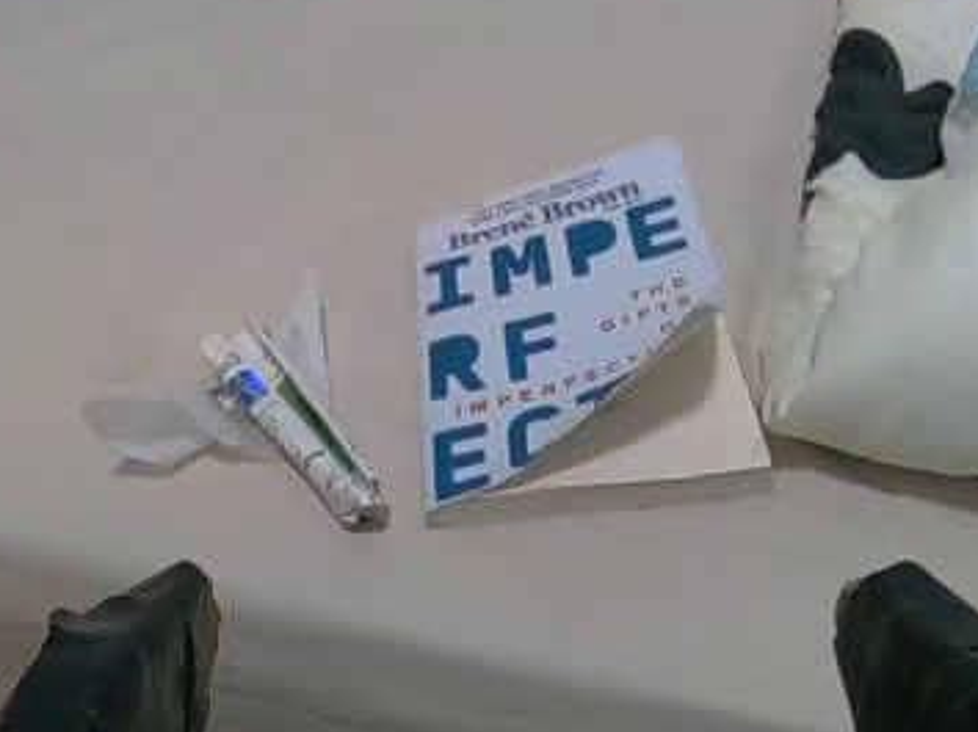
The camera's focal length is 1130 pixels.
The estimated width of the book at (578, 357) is 13cm.
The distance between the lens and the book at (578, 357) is 49cm.
